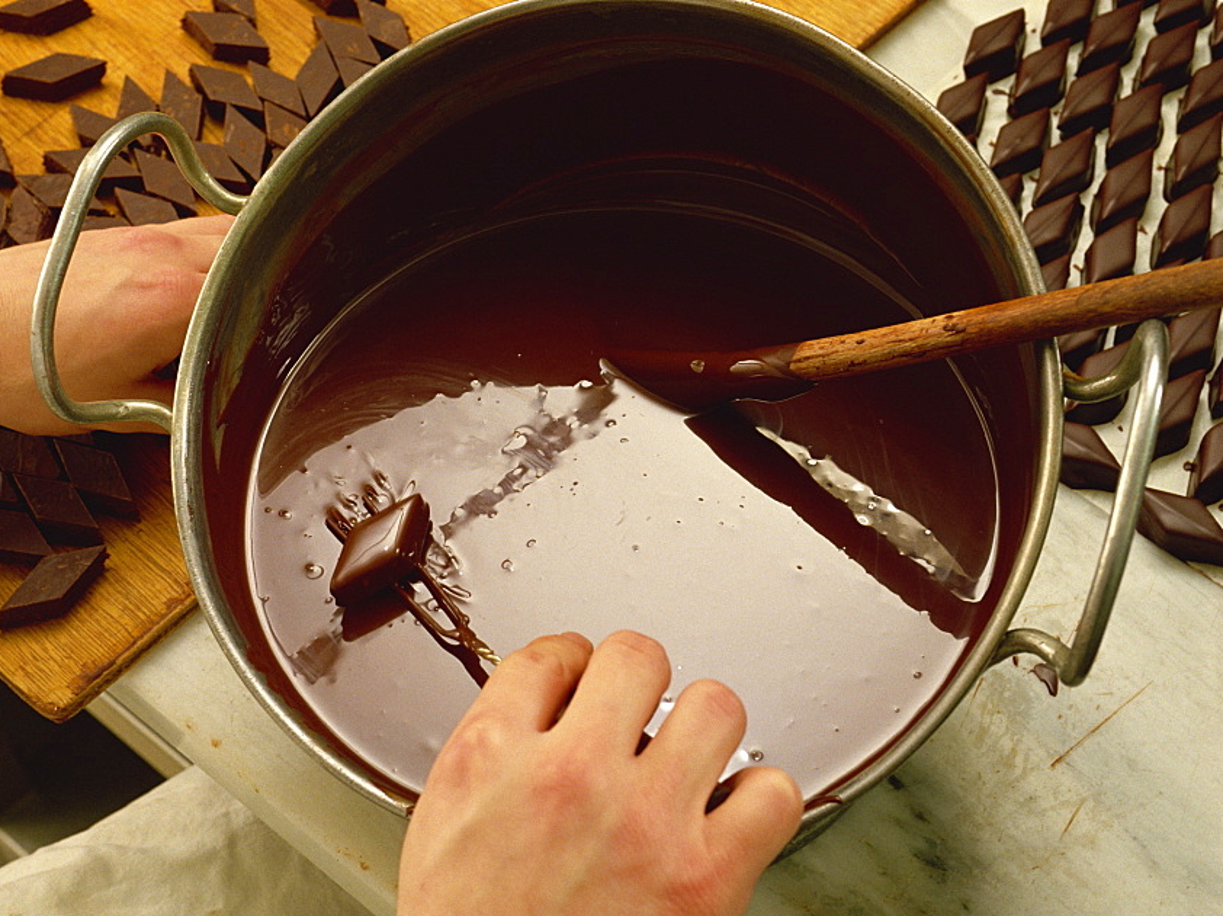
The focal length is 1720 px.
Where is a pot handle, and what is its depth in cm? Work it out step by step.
Pixel: (1123, 503)
Opposite edges: (1062, 683), (1155, 320)
Size in the image = √((1155 - 1062)² + (683 - 320)²) = 375 px
Actual size ≈ 10.5 cm
Distance = focal length × actual size / size in the image = 1720 × 10.5 / 375 = 48.2 cm
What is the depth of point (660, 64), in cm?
66.5
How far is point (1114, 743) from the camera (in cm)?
65.5
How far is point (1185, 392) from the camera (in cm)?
69.7
